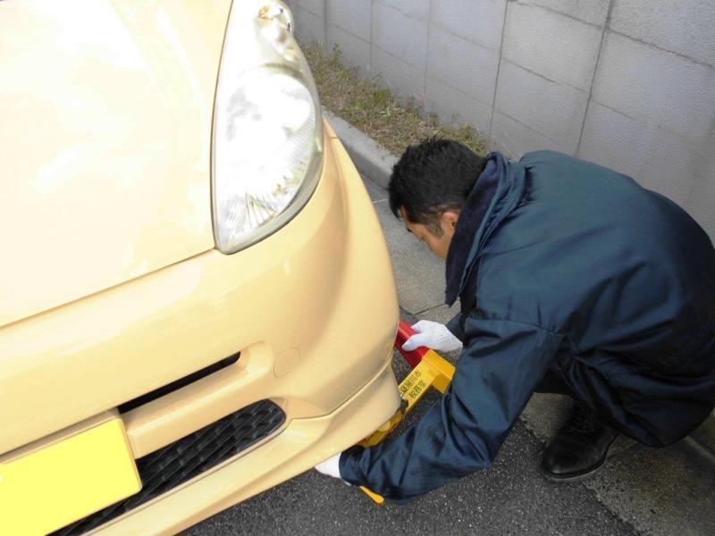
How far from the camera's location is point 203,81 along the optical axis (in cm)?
133

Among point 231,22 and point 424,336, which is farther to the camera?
point 424,336

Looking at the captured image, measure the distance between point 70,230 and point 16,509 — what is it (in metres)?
0.47

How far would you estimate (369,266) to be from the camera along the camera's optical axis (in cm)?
142

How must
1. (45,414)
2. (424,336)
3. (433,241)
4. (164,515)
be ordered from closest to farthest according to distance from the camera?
(45,414) → (164,515) → (433,241) → (424,336)

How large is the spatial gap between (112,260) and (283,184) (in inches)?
14.1

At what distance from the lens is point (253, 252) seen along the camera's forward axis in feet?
3.94

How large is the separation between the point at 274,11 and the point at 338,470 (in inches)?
43.6

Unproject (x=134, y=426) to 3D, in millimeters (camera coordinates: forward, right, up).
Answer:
(1146, -381, -271)

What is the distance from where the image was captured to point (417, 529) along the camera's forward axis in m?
1.71

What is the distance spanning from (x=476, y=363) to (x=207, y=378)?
0.53 meters

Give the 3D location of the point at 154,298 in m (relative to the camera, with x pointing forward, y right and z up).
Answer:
(1.11, -0.34, -0.05)

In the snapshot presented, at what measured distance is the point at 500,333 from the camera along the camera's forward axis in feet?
4.26

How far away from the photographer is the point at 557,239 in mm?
1369

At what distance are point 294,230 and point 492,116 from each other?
205cm

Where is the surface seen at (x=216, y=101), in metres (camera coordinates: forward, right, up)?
(1.32, -0.28, 0.33)

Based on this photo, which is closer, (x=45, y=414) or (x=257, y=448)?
(x=45, y=414)

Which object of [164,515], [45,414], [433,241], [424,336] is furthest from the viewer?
[424,336]

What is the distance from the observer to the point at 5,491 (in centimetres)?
107

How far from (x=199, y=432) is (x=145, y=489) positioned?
144mm

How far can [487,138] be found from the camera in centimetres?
314

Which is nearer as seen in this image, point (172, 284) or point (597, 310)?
point (172, 284)

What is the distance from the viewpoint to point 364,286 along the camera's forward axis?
1.41 metres
